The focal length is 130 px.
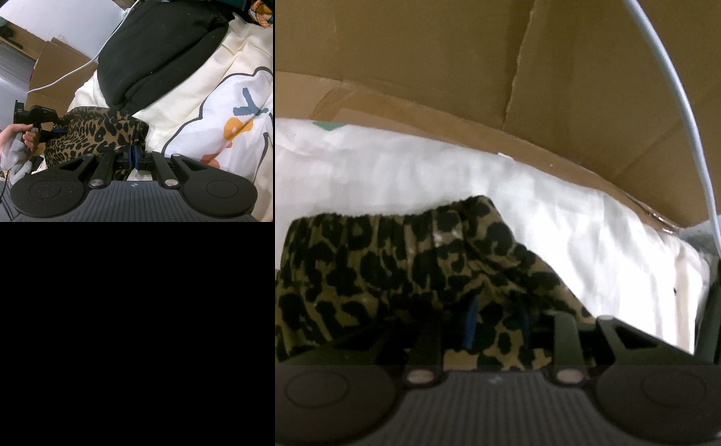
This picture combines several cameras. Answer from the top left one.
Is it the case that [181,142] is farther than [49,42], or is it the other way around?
[49,42]

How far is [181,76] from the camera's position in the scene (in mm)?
135

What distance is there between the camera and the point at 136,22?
0.769ft

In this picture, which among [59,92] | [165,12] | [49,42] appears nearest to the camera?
[165,12]

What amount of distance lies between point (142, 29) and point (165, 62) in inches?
4.72

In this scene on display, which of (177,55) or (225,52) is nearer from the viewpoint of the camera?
(225,52)

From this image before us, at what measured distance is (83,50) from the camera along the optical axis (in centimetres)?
36.1

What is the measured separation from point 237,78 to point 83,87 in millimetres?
394

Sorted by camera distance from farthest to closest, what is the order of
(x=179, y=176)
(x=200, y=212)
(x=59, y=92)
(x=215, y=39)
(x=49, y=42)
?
(x=59, y=92) > (x=49, y=42) > (x=215, y=39) > (x=179, y=176) > (x=200, y=212)

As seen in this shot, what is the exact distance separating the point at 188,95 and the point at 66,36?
0.42m

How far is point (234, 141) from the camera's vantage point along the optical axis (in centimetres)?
7.9

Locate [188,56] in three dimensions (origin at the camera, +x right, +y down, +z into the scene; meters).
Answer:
(0.060, -0.071, 0.129)

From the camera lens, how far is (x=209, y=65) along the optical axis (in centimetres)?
11.7

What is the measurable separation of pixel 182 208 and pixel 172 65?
0.14m

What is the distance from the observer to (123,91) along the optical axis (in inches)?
6.88

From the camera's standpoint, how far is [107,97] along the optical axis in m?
0.22

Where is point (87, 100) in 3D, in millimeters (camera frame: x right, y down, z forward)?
(-137, -43, 324)

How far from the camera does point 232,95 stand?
9.2cm

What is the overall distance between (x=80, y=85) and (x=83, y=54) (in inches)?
4.62

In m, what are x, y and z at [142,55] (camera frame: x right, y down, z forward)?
(0.007, -0.088, 0.169)

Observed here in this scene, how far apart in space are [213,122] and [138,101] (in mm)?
95

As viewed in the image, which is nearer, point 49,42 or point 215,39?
point 215,39

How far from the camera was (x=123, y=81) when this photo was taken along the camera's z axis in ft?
0.57
